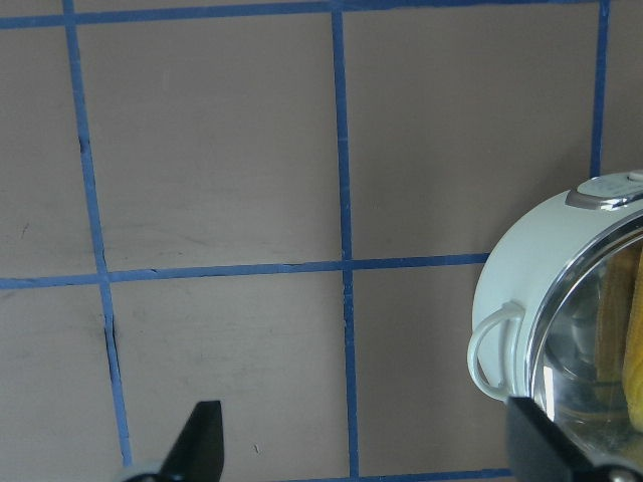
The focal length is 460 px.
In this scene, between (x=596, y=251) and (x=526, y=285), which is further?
(x=526, y=285)

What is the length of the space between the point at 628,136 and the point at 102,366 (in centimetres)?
56.3

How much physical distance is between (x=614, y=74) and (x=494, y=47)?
116 mm

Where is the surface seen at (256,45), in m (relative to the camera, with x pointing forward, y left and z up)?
(0.422, 0.063, 0.177)

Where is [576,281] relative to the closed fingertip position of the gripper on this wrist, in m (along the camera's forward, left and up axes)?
(0.164, -0.163, 0.029)

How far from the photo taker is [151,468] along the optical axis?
0.493 metres

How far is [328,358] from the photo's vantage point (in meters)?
0.474

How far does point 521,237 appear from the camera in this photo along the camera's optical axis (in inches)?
15.49

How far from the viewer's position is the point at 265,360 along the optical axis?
0.474m

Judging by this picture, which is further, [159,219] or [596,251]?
[159,219]

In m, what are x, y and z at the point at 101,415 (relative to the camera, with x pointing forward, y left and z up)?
(0.483, 0.233, -0.183)

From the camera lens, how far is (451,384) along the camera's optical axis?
481mm

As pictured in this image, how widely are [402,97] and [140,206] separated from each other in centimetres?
26.9

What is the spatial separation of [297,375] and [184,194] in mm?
214

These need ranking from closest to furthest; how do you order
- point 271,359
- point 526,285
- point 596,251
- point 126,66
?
point 596,251 → point 526,285 → point 126,66 → point 271,359

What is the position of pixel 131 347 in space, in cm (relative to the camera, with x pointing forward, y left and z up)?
(47.0, 19.7, -10.9)

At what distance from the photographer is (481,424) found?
1.604 feet

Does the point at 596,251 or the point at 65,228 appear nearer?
the point at 596,251

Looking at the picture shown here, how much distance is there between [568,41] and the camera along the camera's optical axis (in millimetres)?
424

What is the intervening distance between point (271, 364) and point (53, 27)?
0.376 metres

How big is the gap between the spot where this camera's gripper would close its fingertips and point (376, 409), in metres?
0.348

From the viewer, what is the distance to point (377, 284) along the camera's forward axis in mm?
461

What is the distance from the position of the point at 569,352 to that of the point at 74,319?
0.481 metres

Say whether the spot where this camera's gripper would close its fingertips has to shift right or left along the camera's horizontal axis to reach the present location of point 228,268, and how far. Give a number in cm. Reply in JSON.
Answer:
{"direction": "left", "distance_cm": 10.7}

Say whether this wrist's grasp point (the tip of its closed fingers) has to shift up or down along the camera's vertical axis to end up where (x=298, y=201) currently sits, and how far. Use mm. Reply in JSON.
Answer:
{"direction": "up", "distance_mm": 96}

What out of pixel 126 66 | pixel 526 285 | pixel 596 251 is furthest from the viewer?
pixel 126 66

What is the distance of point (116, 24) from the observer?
0.417 meters
